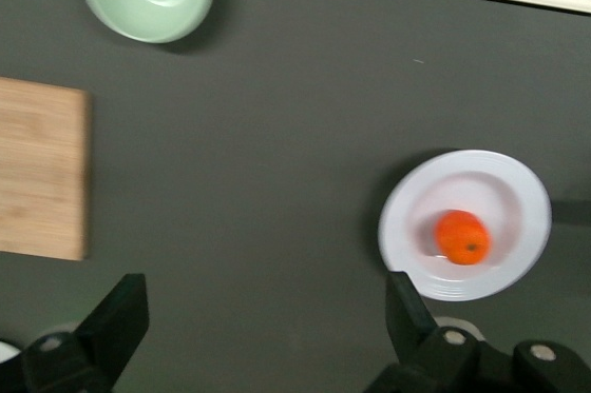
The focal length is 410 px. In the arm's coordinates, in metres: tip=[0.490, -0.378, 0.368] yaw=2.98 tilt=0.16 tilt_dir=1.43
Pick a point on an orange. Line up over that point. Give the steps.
Orange: pixel (462, 237)
Where the gripper would land: (284, 122)
Offset right in the picture ~ 0.224 m
Offset up in the picture ~ -0.143 m
Picture right, in the arm's axes = (cos(yaw), sin(yaw)) = (cos(2.98), sin(2.98)) = (-0.987, 0.161)
Picture up, in the arm's axes = (-sin(yaw), cos(yaw)) = (-0.161, -0.987)
Move = offset right * picture right + offset up * picture up = 0.224 * (-0.987, 0.161) + (-0.143) * (-0.161, -0.987) = (-0.198, 0.177) m
Goal = tip + move = (0.490, -0.378) + (-0.198, 0.177) = (0.292, -0.201) m
Distance to move = sqrt((-0.198)**2 + 0.177**2) = 0.266 m
Lined up before moving (within 0.02 m)? 0.266 >= 0.02, so no
